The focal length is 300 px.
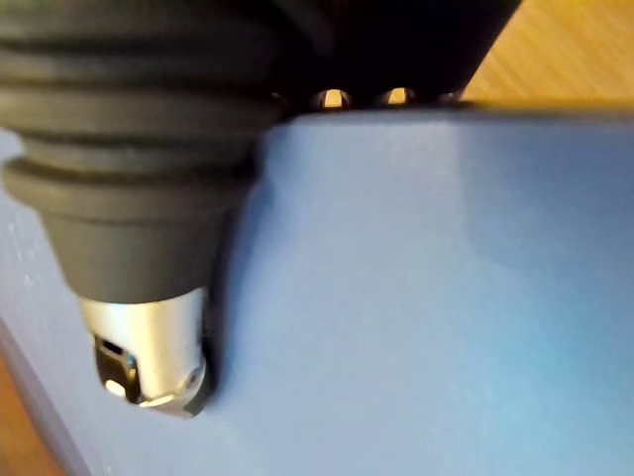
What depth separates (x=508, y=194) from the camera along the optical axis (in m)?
0.052

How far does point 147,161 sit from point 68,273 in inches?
1.62

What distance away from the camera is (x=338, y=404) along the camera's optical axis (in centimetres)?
8.4

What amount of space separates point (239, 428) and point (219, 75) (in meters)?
0.114

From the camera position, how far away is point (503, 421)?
6.0cm

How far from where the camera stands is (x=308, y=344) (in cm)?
8.4

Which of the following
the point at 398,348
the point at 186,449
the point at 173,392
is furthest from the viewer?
the point at 186,449

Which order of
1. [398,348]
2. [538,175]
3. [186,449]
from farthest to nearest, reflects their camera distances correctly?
1. [186,449]
2. [398,348]
3. [538,175]

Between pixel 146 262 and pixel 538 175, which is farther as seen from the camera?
pixel 146 262

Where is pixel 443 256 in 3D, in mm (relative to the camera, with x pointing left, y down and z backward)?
(-28, 1, -61)

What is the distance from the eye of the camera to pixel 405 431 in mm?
74

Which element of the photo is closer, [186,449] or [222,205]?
[222,205]

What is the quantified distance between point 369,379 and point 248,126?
0.068 metres

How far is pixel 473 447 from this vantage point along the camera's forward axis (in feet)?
0.213

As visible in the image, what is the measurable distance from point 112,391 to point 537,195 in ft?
0.410

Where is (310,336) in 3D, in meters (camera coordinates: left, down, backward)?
(-0.001, 0.024, -0.083)

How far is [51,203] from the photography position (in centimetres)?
6.7

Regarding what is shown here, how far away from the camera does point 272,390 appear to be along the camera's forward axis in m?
0.097

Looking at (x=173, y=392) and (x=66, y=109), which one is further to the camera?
(x=173, y=392)

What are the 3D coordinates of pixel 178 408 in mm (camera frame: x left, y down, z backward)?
(43, 53, -100)

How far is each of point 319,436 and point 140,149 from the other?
9.2 cm

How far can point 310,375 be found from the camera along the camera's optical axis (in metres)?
0.086
